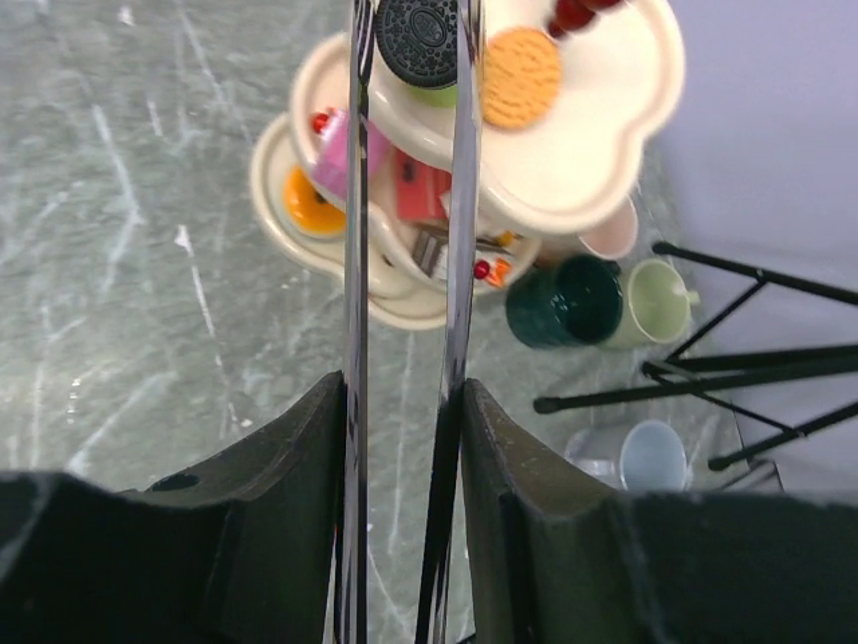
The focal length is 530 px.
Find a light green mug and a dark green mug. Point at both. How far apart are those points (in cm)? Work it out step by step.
Light green mug: at (657, 298), depth: about 56.9 cm
Dark green mug: at (567, 305), depth: about 56.3 cm
Difference across the image: about 10.0 cm
Depth difference = 56.9 - 56.3 = 0.6 cm
Distance = sqrt(difference across the image^2 + depth difference^2) = sqrt(10.0^2 + 0.6^2) = 10.0 cm
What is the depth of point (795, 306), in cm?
62.9
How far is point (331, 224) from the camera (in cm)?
45.2
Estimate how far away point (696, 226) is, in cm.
71.7
